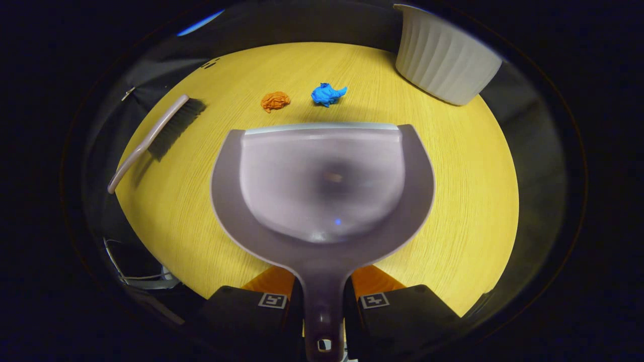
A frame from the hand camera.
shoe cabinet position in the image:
Shoe cabinet not visible
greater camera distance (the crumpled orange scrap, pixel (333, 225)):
crumpled orange scrap
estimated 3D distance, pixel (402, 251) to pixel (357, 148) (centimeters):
13.0
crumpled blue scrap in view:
Yes
